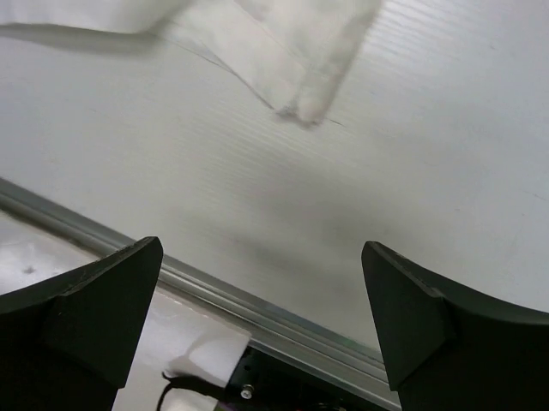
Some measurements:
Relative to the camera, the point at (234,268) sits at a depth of 0.282 m.
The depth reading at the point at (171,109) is 0.246 m.
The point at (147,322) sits 0.317 m from the camera.
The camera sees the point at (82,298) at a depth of 0.090 m.
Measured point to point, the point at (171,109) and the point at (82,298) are 0.187 m apart.
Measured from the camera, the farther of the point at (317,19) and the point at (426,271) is the point at (317,19).
